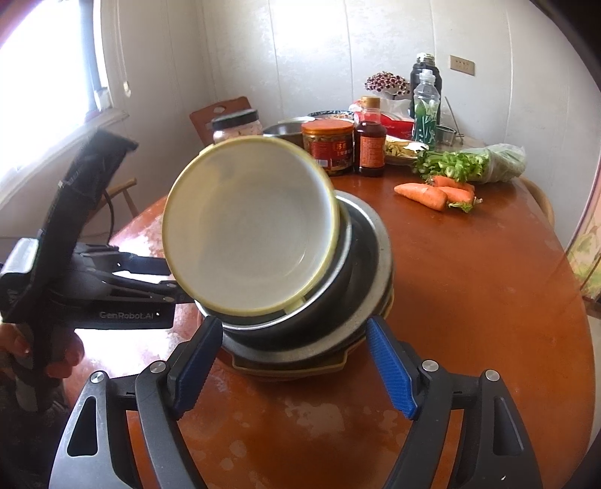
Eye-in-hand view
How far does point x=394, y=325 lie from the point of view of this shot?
19.0 centimetres
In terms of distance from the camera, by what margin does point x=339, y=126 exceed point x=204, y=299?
23.2 centimetres
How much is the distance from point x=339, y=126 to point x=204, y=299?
37.3 centimetres
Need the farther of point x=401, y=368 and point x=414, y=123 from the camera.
point x=414, y=123
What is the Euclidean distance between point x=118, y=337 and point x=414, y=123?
73.6 centimetres
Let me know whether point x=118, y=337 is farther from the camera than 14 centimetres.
yes
